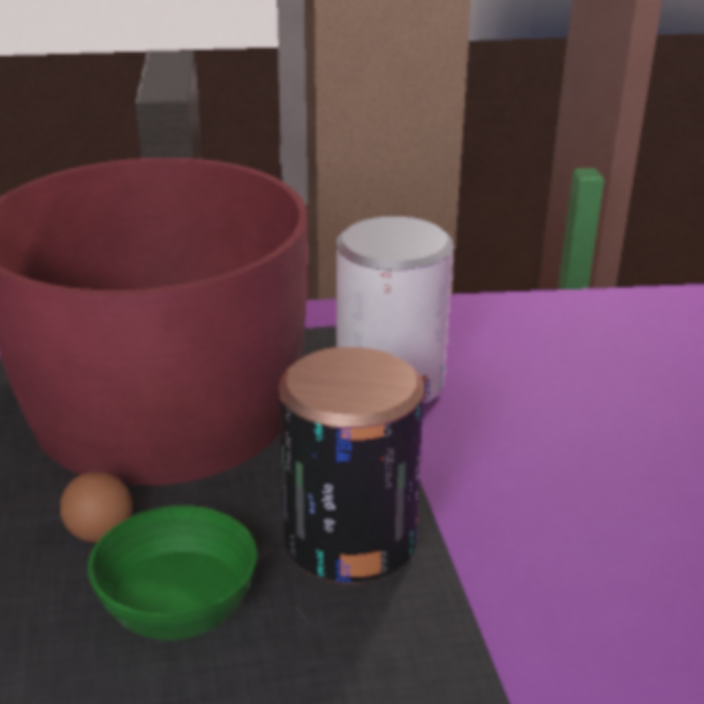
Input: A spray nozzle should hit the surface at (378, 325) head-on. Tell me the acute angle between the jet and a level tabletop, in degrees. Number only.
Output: 0
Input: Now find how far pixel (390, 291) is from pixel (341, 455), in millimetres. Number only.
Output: 173
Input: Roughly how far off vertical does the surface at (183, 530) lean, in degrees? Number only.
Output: 21
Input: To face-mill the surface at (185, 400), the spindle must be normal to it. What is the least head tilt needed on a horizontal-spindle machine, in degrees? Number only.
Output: 5
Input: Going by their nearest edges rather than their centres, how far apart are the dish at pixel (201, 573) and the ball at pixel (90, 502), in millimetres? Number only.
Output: 8
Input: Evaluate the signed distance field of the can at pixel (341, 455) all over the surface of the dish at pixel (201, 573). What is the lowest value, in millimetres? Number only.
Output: 21
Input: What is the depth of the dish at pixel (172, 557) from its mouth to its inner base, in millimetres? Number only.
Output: 24
